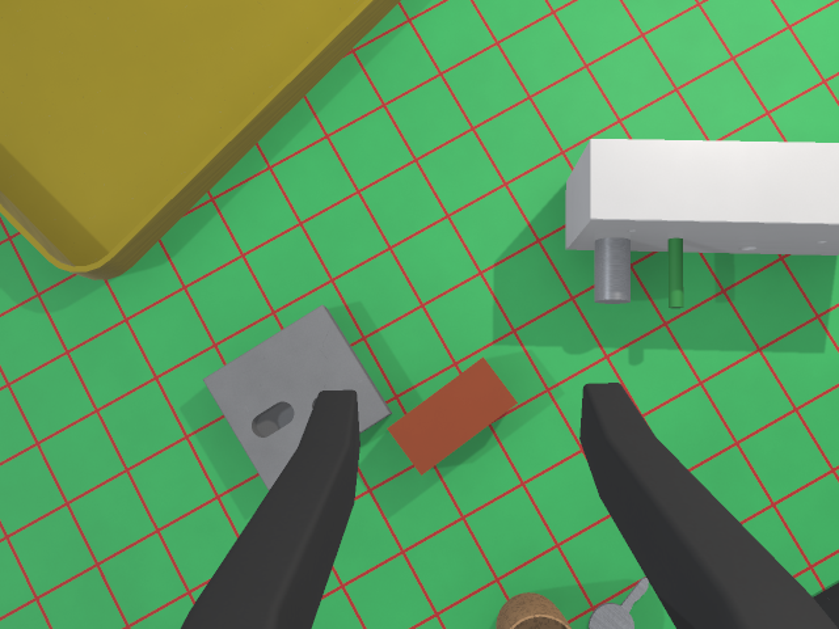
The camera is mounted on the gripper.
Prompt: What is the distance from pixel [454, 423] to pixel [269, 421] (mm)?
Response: 110 mm

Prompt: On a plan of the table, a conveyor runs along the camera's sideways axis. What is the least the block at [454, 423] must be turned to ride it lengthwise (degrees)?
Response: 37°

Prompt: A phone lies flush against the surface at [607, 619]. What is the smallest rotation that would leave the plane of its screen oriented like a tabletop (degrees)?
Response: 0°

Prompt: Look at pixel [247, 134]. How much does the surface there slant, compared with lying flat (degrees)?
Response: 89°

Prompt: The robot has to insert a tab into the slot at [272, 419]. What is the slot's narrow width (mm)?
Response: 14 mm

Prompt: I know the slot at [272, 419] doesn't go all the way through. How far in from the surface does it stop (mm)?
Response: 14 mm

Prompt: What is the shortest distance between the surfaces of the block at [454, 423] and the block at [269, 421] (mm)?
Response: 6 mm

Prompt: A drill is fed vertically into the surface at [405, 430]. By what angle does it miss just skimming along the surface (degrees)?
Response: 90°

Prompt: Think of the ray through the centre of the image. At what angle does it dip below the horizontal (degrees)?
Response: 84°

